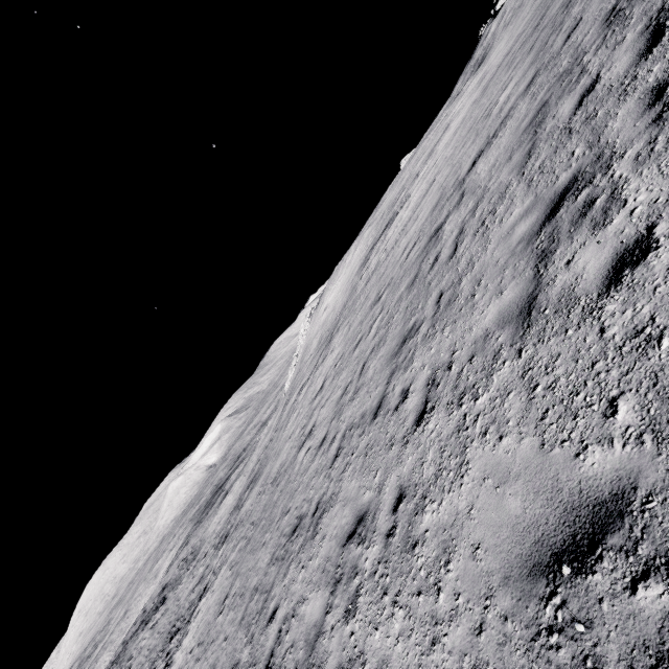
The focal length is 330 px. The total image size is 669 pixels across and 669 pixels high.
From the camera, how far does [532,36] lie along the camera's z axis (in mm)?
11680

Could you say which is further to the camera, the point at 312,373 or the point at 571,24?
the point at 312,373

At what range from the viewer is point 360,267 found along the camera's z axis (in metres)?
25.2

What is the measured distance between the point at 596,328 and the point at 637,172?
1.85m

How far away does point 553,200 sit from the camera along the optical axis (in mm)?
4762

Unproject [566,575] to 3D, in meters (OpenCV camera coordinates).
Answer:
(1.61, 1.67, 2.32)

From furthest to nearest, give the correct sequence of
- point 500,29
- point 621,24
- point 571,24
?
1. point 500,29
2. point 571,24
3. point 621,24

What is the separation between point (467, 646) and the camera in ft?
9.06

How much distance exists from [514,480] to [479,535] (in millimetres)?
641

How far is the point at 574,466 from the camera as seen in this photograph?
8.64 feet

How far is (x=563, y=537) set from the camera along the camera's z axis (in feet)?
8.05

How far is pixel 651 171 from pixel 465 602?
4.46 meters

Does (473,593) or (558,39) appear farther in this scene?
(558,39)

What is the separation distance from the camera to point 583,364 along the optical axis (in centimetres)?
299

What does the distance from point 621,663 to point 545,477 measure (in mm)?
1169

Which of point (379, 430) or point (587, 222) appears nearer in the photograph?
point (587, 222)

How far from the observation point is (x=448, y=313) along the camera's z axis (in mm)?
6301

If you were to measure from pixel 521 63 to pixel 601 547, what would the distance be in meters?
14.3

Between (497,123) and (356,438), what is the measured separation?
9821 millimetres

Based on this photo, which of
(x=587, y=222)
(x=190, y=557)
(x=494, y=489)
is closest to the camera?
(x=494, y=489)

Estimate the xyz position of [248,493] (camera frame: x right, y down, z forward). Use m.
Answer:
(-6.28, 11.62, 24.38)

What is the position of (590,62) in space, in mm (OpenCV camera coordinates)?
(4468, -4760, 5848)

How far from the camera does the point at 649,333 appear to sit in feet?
8.43
